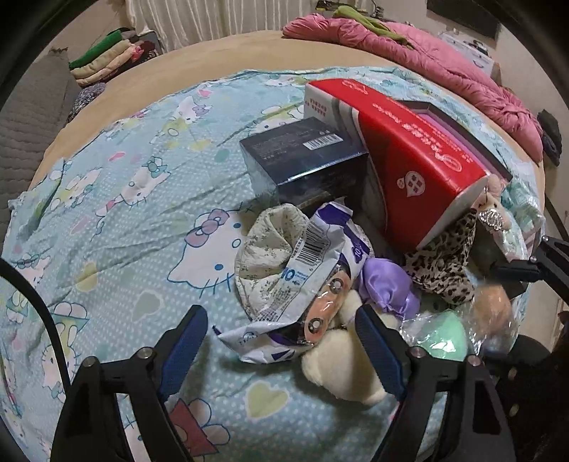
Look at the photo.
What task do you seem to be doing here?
I seem to be reaching to pick up a shiny wrapper from a pile of items.

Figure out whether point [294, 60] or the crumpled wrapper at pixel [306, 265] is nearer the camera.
the crumpled wrapper at pixel [306, 265]

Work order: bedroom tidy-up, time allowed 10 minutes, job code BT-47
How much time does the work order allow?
10 minutes

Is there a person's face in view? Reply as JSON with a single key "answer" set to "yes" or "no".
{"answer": "no"}

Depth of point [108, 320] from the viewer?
~5.5 inches

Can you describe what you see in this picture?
A black gripper is over a bed with a pale blue cartoon-print sheet, where a shiny wrapper, a red box, a dark box and assorted soft items are heaped together.

